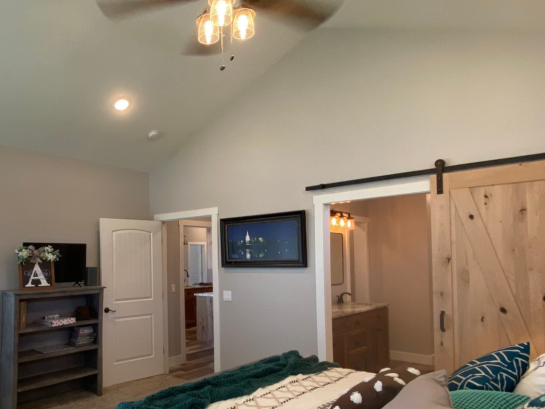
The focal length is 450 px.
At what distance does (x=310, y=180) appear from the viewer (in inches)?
175

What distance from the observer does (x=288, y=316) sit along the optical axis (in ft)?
14.6

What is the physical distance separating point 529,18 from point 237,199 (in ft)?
8.82

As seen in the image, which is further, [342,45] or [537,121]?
[342,45]

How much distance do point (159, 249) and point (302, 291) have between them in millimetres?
2002

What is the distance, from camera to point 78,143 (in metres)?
4.52

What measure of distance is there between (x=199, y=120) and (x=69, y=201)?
67.0 inches

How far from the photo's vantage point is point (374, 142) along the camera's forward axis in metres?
4.14

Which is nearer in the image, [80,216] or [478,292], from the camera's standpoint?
[478,292]

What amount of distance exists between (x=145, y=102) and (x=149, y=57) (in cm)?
62

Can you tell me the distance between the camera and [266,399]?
7.15 feet

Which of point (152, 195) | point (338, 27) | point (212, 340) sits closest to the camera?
point (338, 27)

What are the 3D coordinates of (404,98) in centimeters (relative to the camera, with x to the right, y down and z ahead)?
(97, -81, 403)

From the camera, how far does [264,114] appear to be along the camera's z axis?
15.7 feet

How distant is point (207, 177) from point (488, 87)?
268 centimetres

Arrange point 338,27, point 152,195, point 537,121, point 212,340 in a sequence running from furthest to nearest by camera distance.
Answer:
1. point 212,340
2. point 152,195
3. point 338,27
4. point 537,121

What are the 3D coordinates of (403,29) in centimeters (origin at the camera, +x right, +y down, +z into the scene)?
(95, -134, 404)

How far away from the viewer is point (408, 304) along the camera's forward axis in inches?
258

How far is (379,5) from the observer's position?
3.45m

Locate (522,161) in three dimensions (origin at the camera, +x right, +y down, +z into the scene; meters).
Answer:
(1.59, -0.25, 3.53)

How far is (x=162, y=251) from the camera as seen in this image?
5.50 m

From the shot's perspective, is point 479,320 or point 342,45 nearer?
point 479,320

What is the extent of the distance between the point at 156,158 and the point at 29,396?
9.99 feet
